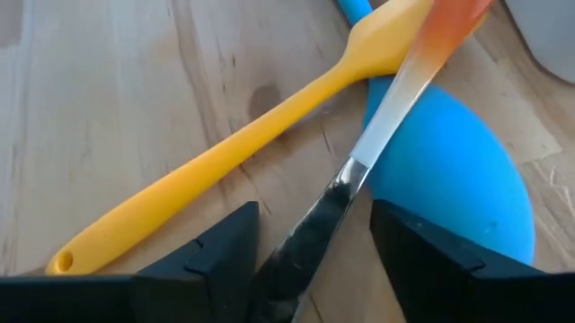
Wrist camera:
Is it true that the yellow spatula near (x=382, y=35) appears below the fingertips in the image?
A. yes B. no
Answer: B
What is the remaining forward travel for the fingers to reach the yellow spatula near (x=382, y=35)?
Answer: 10mm
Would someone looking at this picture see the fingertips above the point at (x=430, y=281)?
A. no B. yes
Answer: B
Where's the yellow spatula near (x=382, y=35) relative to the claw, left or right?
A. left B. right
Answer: B
